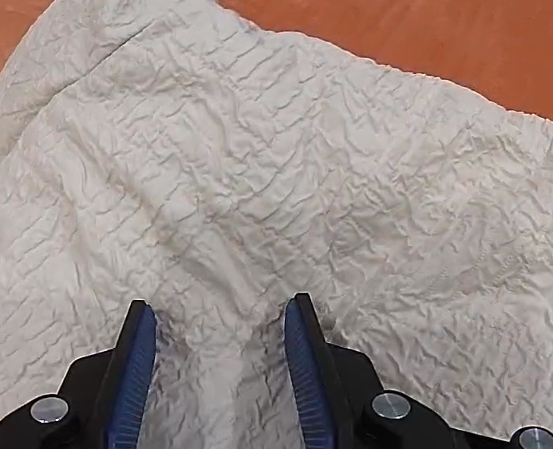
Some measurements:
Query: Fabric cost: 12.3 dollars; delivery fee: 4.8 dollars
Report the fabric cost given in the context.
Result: The fabric cost is 12.3 dollars.
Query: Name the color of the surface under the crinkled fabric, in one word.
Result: Orange
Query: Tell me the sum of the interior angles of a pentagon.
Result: The interior angles of a pentagon add up to 540 degrees.
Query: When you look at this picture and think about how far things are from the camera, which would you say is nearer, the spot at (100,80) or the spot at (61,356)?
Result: the spot at (61,356)
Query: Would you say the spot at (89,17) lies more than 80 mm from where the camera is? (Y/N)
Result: Y
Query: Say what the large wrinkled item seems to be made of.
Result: It seems to be made of a thin, crinkled fabric.
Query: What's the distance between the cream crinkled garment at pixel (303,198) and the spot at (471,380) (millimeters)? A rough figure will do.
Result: approx. 64 mm
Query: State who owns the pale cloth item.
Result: Can't tell from the photo.
